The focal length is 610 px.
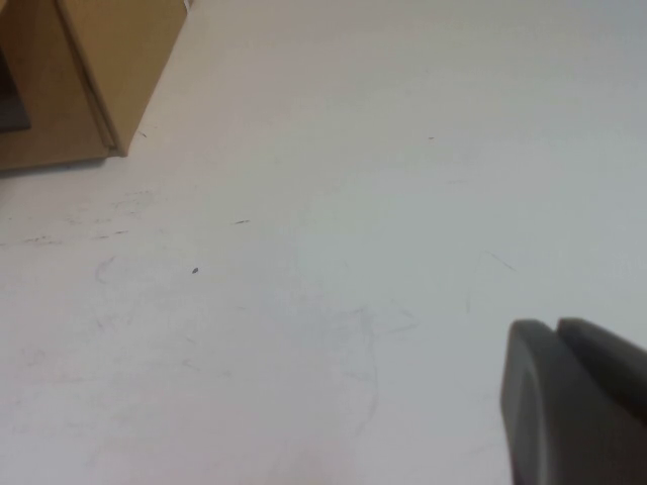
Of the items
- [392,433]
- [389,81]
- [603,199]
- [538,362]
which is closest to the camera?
[538,362]

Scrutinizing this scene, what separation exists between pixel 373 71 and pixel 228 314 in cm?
29.4

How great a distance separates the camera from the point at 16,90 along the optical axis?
0.434 m

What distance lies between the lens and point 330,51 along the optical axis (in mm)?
574

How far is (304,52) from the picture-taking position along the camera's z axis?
579 millimetres

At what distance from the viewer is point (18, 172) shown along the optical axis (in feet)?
1.545

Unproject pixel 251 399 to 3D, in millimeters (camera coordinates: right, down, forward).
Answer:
(-29, 69, 281)

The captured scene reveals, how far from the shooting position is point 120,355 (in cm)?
31.2

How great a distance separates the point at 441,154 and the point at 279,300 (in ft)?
0.545

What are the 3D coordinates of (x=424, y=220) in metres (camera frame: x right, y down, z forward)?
(0.065, -0.017, 0.365)

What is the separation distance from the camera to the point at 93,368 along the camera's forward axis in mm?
308

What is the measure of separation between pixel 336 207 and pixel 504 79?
0.203m

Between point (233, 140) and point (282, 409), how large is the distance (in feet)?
0.821

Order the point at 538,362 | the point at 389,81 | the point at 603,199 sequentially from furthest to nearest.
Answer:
the point at 389,81 → the point at 603,199 → the point at 538,362

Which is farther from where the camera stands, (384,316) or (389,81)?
(389,81)

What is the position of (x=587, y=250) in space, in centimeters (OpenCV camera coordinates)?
(14.6, 0.0, 33.0)

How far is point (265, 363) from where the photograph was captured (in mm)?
297

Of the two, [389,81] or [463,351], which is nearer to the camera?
[463,351]

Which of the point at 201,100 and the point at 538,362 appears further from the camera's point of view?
the point at 201,100

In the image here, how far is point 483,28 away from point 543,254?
0.316 metres

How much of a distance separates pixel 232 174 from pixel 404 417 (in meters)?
0.230

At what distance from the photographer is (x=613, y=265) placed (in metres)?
0.319

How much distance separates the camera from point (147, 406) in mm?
286
